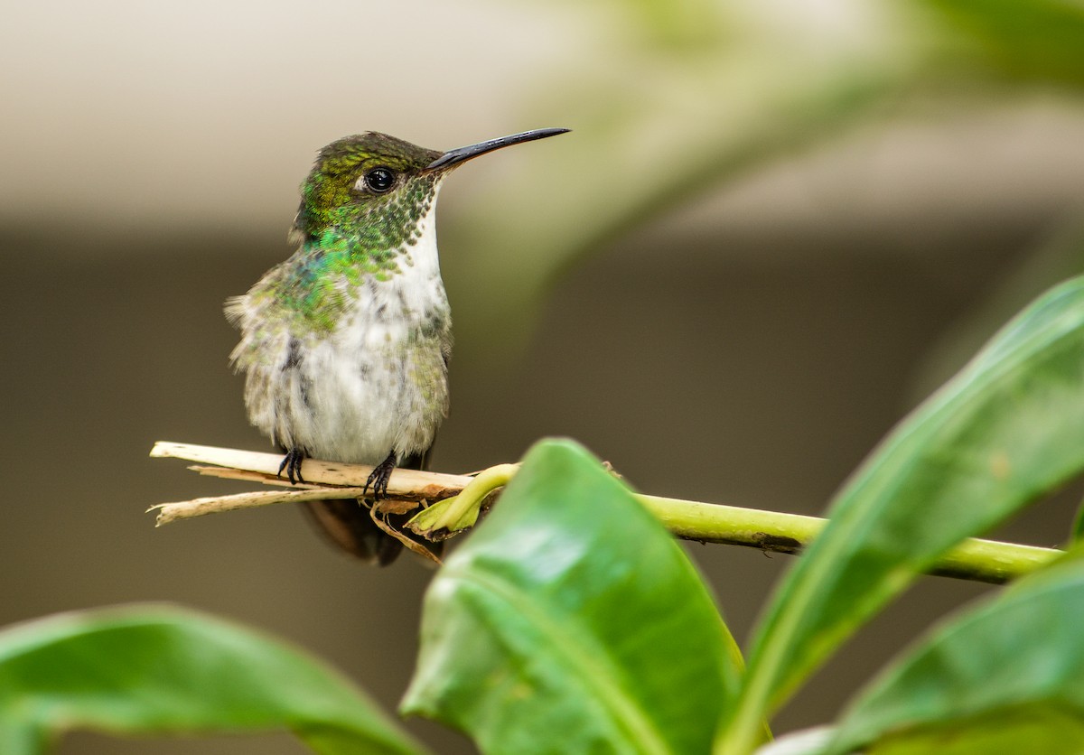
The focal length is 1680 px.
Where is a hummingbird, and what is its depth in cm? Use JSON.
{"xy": [356, 324], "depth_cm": 22.9}
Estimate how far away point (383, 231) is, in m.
0.232
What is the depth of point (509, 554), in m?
0.130
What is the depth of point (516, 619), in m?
0.128
